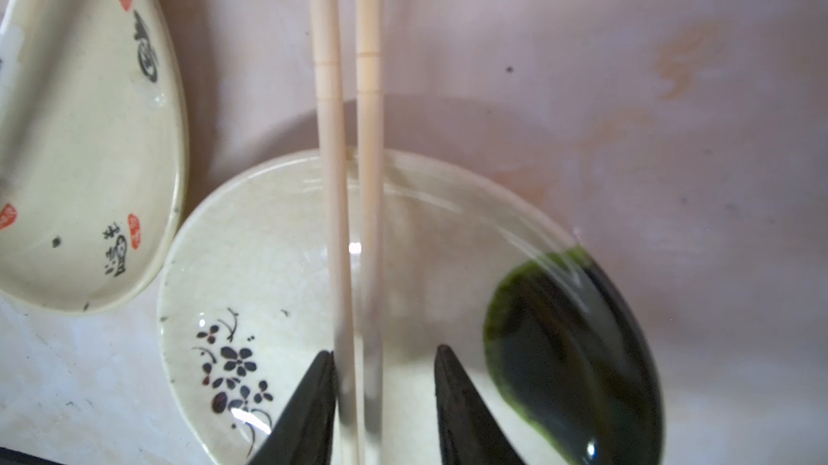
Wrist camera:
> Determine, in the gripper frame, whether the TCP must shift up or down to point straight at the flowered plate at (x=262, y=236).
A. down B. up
B
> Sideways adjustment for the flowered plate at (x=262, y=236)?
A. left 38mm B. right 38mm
A
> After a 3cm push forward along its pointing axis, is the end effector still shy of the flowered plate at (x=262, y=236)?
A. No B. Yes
A
